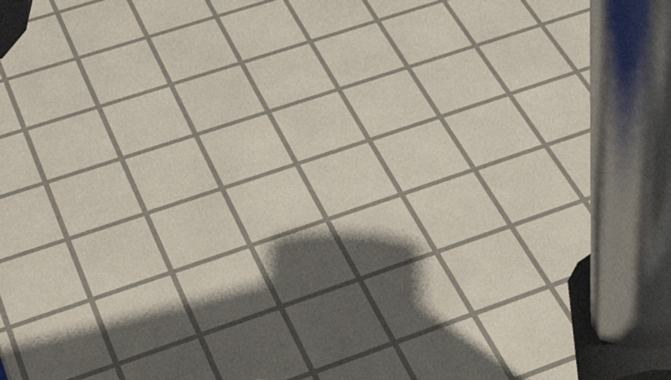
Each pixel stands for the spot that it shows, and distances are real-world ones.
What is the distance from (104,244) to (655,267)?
1.418 ft

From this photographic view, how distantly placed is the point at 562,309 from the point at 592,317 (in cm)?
22.9

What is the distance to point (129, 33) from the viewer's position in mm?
1065

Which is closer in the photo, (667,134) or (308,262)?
(667,134)

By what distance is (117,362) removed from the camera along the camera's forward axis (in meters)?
0.881

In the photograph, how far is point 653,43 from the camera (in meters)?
0.513

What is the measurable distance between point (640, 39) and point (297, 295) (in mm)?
431

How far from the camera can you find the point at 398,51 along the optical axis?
1046 millimetres

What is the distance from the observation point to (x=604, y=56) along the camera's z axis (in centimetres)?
53.4

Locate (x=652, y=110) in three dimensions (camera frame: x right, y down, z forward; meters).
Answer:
(0.113, -0.028, 0.538)

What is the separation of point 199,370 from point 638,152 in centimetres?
39.1

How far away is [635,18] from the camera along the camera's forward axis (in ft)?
1.667

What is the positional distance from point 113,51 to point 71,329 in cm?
23.9

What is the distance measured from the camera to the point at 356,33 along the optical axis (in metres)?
1.059

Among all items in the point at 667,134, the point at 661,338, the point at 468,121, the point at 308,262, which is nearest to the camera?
the point at 667,134

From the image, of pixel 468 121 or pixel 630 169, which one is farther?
pixel 468 121

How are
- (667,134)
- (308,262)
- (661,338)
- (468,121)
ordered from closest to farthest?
(667,134)
(661,338)
(308,262)
(468,121)

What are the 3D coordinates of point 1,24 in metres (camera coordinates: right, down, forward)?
(-0.100, -0.050, 0.452)

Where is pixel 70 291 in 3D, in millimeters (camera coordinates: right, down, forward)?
(-161, 62, 916)

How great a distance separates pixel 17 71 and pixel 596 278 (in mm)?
535

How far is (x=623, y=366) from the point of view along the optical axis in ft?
2.127

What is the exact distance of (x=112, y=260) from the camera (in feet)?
3.055
